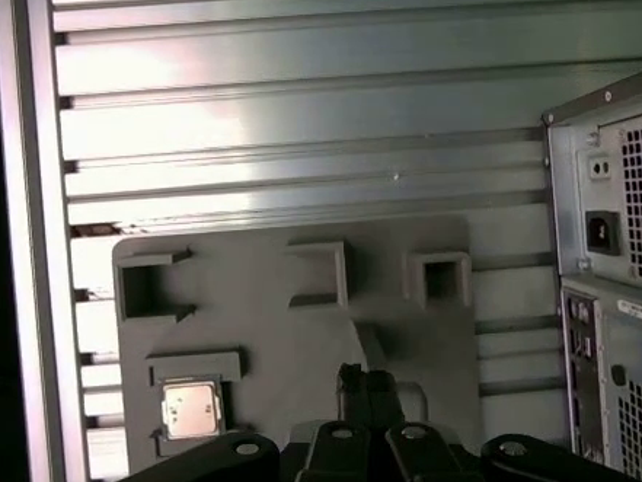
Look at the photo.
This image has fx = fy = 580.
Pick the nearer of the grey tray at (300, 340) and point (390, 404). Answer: point (390, 404)
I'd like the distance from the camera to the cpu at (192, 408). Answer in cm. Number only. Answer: 34.8
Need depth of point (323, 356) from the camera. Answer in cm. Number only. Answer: 35.9
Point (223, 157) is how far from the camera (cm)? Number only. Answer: 35.9
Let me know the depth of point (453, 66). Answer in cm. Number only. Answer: 35.2
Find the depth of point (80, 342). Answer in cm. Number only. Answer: 36.7
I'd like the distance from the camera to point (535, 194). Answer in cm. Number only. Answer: 35.7
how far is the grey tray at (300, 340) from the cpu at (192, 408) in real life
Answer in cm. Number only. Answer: 7.5
